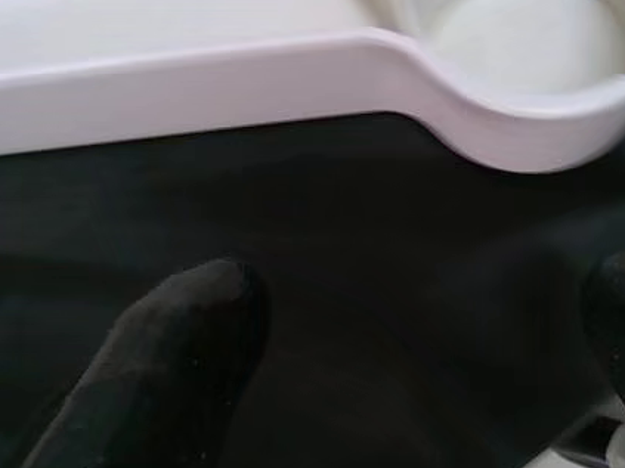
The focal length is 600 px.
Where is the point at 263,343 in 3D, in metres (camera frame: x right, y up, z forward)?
(-0.008, -0.018, 0.100)

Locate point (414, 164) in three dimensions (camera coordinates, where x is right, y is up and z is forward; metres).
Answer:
(0.026, 0.018, 0.153)

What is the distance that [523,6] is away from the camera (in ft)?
0.50

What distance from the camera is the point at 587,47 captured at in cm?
14.5

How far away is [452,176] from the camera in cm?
15.0

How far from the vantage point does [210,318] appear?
0.08m

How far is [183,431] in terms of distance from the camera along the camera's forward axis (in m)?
0.07

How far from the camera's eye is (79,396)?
64 mm

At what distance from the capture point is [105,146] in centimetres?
17.0

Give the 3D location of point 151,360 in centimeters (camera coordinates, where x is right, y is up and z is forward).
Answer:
(-1.8, -1.4, 6.9)

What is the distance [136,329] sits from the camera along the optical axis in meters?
0.07

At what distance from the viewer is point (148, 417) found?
6.4cm
